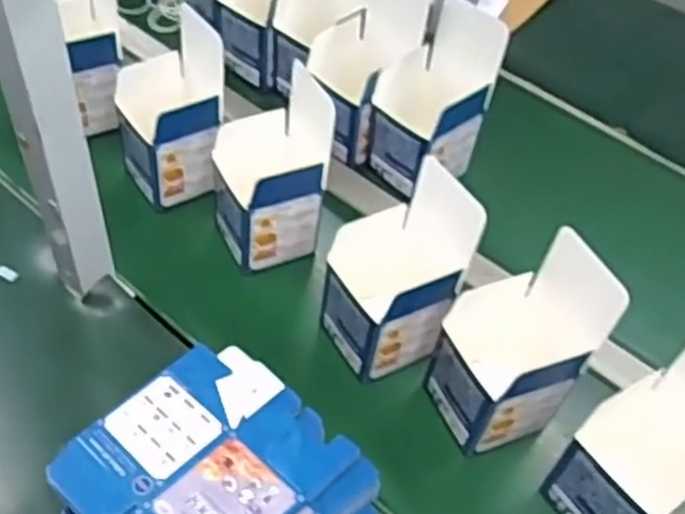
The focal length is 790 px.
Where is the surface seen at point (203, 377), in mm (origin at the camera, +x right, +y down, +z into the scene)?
(-111, 96, 610)

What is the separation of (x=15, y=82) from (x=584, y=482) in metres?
0.515

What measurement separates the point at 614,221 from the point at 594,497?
351 millimetres

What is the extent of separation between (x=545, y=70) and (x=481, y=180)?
224 millimetres

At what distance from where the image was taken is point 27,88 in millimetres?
553

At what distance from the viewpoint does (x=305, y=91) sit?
2.359 ft

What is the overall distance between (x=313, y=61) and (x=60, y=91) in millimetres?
328

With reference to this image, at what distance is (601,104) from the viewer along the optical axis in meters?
1.030

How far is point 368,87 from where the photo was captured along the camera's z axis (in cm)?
81.6

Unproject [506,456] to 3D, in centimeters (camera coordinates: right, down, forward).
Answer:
(14.2, 17.9, 71.4)

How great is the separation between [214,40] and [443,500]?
469 millimetres

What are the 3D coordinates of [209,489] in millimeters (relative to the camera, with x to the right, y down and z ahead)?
(-96, 168, 550)

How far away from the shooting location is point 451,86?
0.836 meters

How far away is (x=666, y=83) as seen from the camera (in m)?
1.011

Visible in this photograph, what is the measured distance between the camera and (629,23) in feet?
3.404

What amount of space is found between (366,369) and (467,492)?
14.3cm

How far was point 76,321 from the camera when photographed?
72.9cm

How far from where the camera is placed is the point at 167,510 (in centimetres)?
53.7
